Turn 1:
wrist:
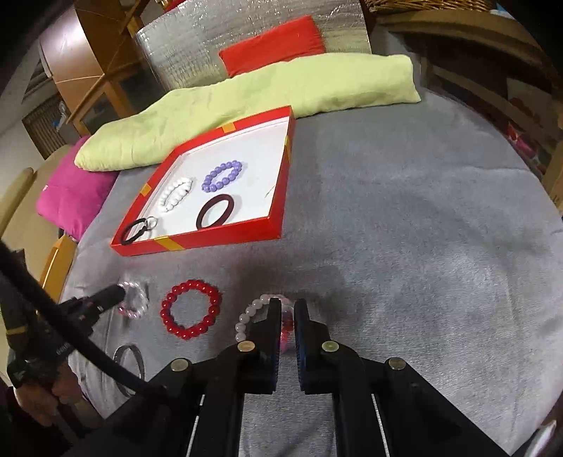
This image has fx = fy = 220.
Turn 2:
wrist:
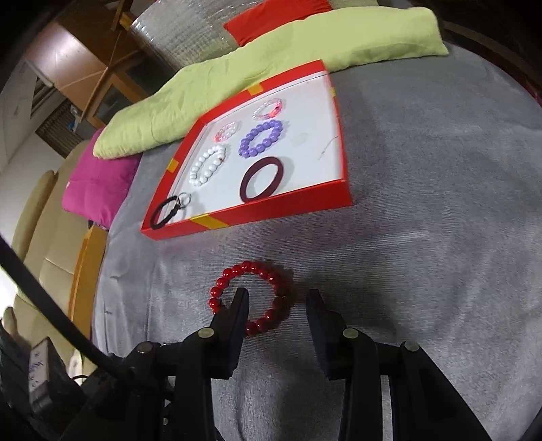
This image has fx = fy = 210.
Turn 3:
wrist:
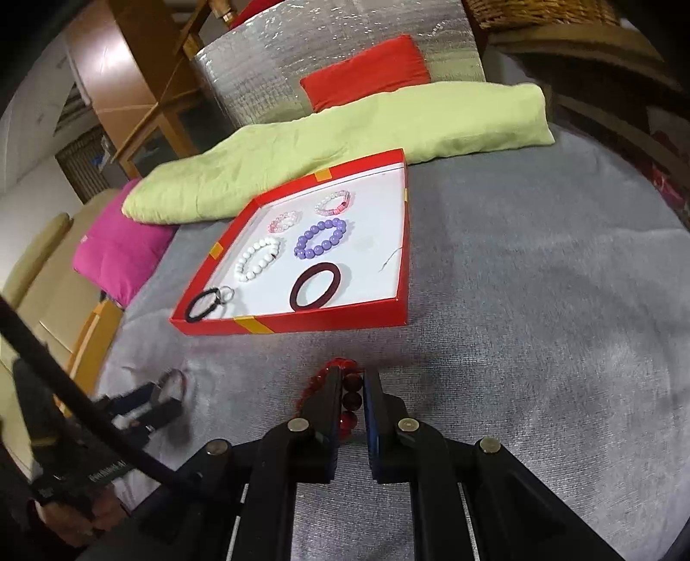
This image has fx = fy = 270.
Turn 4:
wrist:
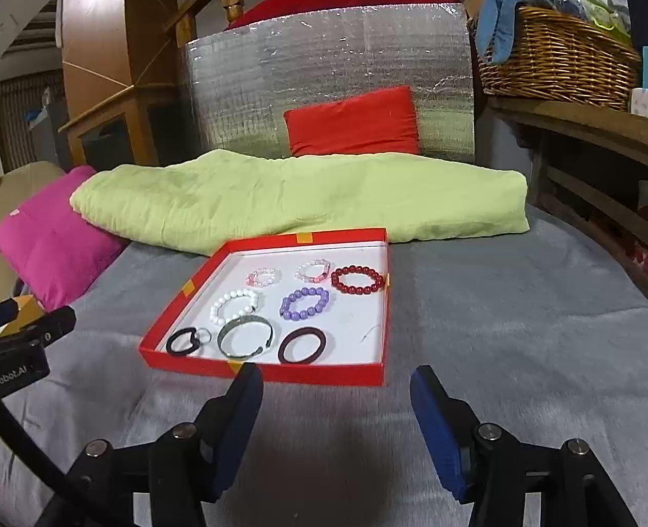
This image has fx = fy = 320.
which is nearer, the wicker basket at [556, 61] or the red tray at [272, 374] the red tray
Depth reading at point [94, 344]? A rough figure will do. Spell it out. thirty-six centimetres
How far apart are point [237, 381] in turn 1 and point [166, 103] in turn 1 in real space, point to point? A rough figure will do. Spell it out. seventy-seven centimetres
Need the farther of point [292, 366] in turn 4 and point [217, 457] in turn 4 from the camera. point [292, 366] in turn 4
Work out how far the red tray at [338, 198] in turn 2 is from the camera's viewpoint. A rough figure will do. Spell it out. fourteen centimetres
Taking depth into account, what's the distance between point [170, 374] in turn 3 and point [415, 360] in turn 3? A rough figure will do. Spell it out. twenty-six centimetres
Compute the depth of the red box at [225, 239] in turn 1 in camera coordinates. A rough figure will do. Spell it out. twenty centimetres
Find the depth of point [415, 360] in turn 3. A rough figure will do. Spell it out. sixteen centimetres
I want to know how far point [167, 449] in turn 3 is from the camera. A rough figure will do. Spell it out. eighteen centimetres
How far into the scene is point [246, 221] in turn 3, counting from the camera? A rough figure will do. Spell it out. thirty-nine centimetres
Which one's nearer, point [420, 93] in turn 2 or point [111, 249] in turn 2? point [420, 93] in turn 2
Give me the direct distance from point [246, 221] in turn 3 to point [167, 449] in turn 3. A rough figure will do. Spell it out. thirty-five centimetres
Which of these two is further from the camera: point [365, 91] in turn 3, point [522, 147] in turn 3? point [365, 91] in turn 3
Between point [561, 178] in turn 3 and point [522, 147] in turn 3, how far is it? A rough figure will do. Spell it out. eleven centimetres
